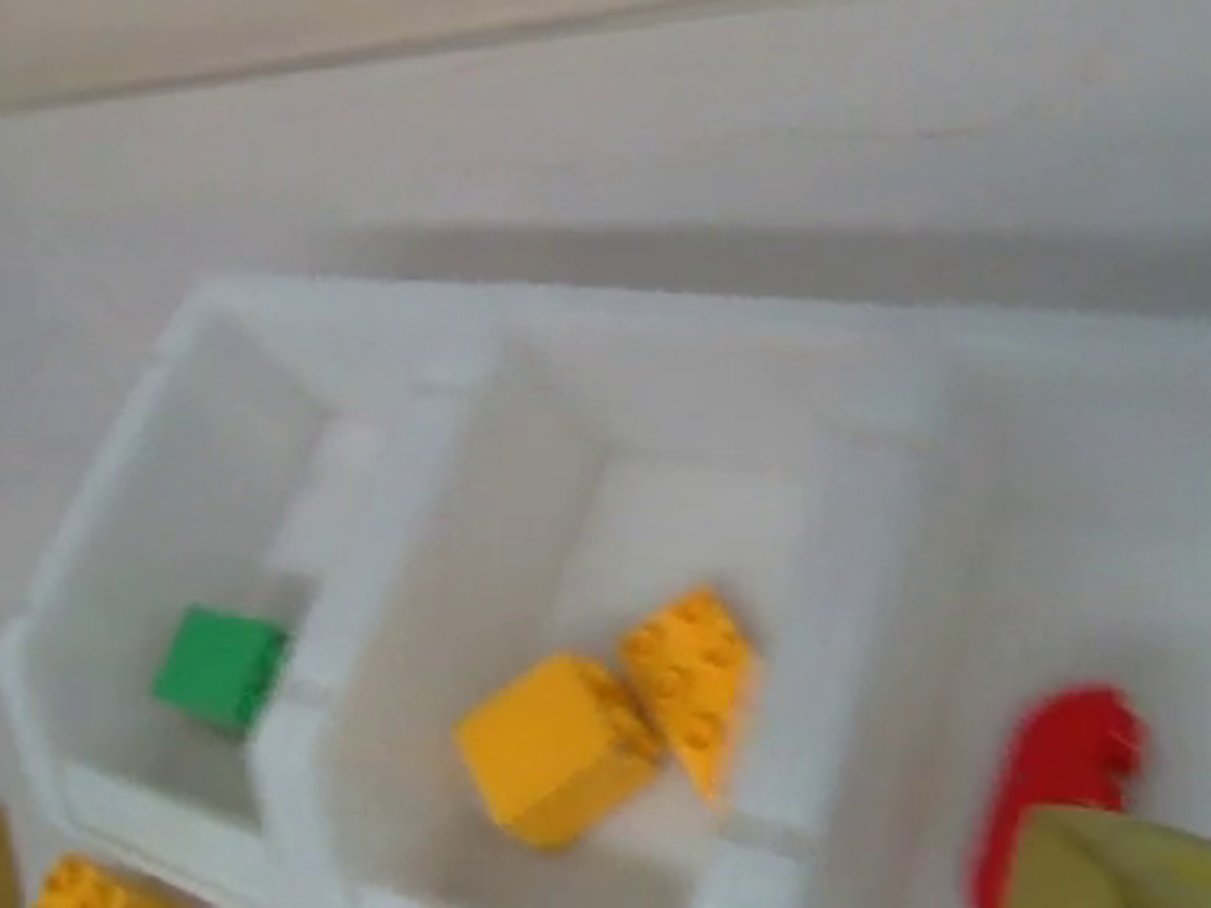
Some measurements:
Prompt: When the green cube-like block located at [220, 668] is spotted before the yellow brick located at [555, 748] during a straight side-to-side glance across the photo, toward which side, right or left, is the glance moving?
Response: right

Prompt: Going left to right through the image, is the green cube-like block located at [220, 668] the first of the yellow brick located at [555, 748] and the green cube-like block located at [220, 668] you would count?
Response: yes

